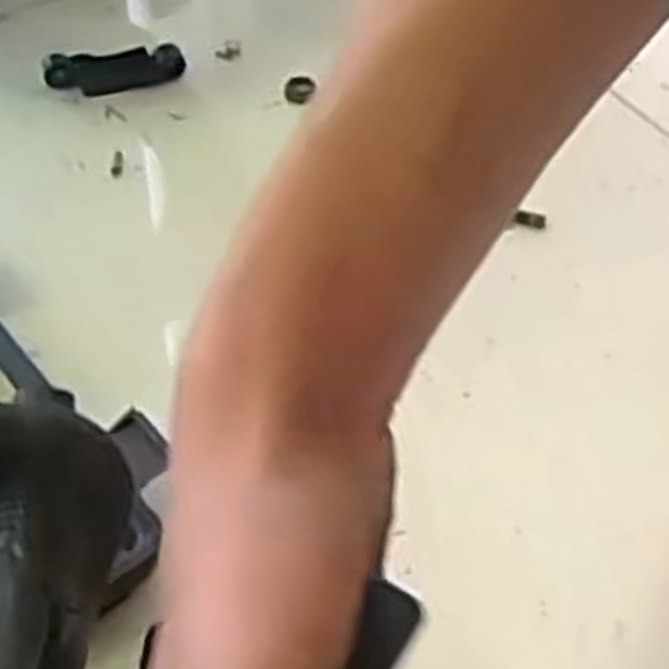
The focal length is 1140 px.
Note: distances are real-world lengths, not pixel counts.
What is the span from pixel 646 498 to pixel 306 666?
349 millimetres

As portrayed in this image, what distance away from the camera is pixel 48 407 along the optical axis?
1.275 ft

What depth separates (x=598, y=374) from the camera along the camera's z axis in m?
0.563

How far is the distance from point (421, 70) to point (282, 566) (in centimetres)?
10.5

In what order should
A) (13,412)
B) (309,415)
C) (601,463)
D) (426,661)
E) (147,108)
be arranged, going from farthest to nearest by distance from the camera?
(147,108)
(601,463)
(426,661)
(13,412)
(309,415)

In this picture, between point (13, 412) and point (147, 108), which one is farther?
point (147, 108)

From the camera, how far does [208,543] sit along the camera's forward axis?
21.5 cm

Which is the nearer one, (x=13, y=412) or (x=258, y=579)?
(x=258, y=579)

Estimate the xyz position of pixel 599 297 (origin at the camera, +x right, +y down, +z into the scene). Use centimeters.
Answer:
(13.9, -1.9, 59.0)

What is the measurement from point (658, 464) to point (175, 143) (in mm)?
323

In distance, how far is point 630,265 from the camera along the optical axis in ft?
1.974

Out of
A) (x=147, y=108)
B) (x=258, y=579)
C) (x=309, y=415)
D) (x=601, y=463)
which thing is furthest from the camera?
(x=147, y=108)

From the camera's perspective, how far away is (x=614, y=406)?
1.814 ft

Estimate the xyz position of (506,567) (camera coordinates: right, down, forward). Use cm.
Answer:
(7.3, 9.8, 48.4)

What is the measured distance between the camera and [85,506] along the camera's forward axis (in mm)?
385

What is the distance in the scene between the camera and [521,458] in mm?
525

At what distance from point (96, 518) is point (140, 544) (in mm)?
65

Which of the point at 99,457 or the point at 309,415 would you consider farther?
the point at 99,457

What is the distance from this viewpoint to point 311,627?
207 millimetres

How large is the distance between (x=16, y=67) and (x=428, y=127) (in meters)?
0.519

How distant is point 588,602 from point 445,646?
0.064m

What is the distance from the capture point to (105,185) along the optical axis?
0.639m

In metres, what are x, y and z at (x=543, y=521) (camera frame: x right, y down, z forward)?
(0.092, 0.082, 0.504)
